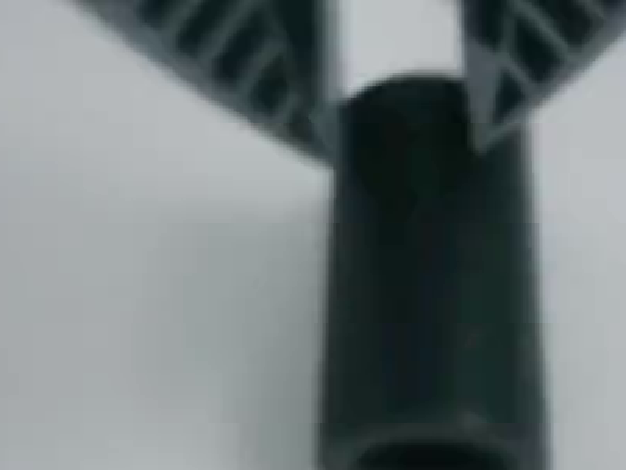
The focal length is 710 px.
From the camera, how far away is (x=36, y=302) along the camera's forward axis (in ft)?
0.661

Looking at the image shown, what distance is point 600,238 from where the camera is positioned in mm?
197

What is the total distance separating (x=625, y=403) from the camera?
19.7cm

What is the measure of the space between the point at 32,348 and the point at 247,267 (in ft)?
0.219

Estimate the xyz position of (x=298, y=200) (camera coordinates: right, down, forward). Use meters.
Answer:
(-0.004, -0.010, 0.197)

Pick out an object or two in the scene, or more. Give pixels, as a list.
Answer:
- black sleeve [433,305]

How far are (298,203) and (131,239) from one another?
0.159 feet

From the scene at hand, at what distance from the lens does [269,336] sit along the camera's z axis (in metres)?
0.200

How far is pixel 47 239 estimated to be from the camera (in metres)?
0.200

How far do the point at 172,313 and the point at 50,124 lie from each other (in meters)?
0.063

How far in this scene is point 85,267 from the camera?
0.200m

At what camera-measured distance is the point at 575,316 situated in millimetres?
198

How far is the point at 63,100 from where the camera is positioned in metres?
0.199

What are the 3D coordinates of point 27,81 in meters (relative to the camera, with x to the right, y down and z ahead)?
(-0.080, -0.043, 0.200)

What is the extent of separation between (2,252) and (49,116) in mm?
41
